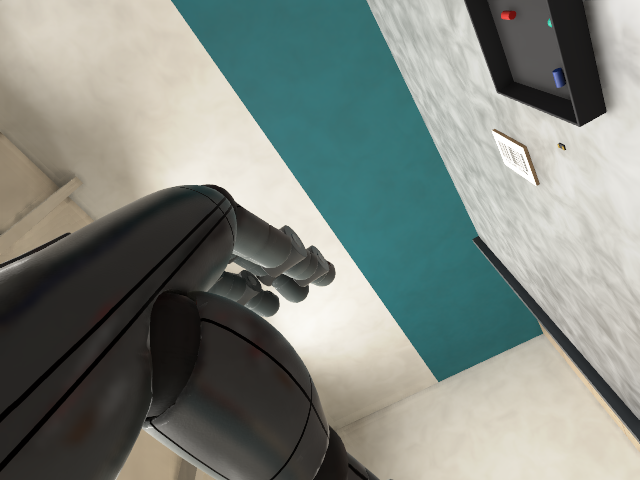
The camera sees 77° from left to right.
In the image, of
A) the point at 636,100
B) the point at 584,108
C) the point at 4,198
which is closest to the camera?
the point at 636,100

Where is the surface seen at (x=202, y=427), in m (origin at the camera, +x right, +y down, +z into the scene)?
(-0.024, 0.039, 0.083)

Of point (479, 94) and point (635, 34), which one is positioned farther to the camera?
point (479, 94)

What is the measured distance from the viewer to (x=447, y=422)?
621.6cm

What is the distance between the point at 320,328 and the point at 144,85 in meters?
3.903

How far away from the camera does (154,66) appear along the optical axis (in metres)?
4.111

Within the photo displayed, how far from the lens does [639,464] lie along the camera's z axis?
4.629 m

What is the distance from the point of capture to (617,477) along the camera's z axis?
464.9 centimetres

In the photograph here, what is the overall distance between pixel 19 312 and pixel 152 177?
5.043 meters

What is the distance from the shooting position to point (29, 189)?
4248mm

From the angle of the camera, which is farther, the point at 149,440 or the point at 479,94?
the point at 149,440

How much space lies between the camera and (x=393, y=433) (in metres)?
6.567

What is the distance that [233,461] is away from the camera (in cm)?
8.9

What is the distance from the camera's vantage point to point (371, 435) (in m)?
6.756

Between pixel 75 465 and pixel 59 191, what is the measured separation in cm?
501.3

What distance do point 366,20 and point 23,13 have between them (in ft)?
10.735

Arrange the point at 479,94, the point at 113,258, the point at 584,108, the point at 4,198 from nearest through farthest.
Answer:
the point at 113,258 → the point at 584,108 → the point at 479,94 → the point at 4,198

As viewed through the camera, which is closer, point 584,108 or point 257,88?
point 584,108

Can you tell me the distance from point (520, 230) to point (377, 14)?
2.101ft

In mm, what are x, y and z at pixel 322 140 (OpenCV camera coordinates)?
(29, -1140, 4625)

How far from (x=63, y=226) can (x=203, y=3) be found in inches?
108.61

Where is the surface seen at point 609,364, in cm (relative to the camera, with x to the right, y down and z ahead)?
(56.0, 24.1, 78.1)

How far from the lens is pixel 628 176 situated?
38.1 cm
